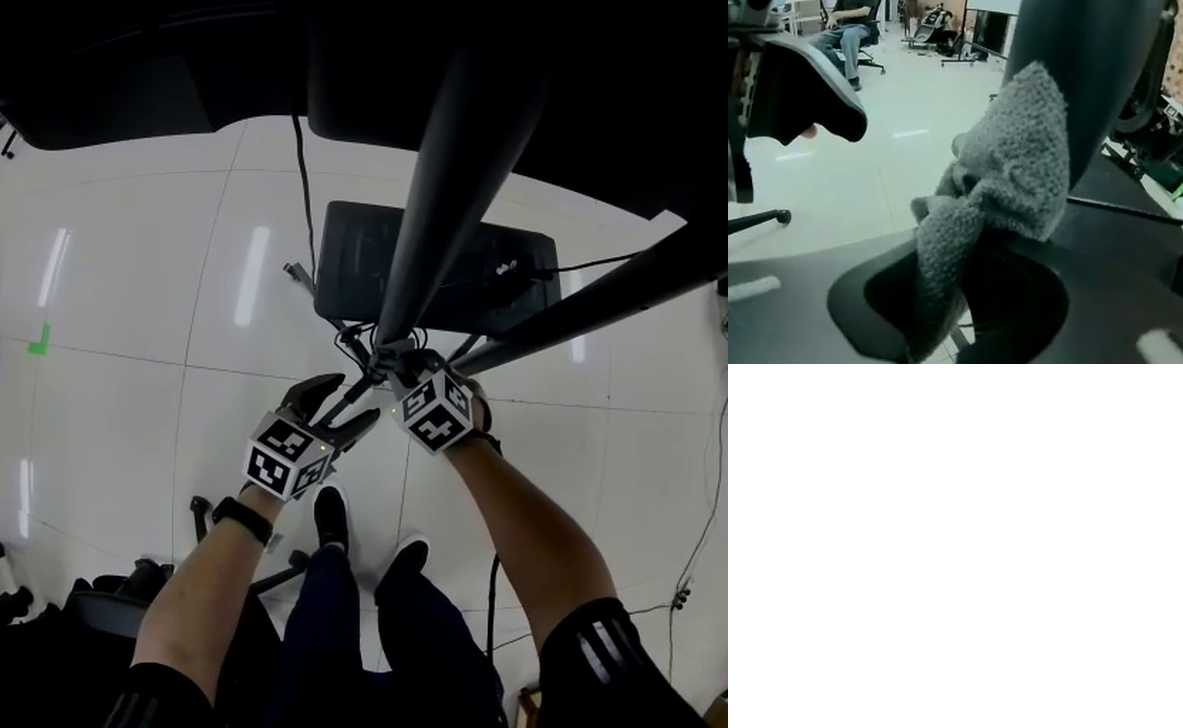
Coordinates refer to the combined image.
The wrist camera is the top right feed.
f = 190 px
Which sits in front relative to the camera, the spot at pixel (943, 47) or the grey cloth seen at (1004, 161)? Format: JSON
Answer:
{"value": "grey cloth seen at (1004, 161)"}
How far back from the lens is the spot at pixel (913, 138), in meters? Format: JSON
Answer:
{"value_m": 1.219}
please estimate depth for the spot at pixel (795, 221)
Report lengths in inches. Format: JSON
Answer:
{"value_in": 28.5}
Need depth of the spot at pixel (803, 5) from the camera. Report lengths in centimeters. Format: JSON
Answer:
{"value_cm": 213.3}
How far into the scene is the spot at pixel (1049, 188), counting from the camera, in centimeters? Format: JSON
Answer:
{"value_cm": 9.2}
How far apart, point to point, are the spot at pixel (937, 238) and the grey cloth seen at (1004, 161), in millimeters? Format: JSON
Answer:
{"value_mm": 48}
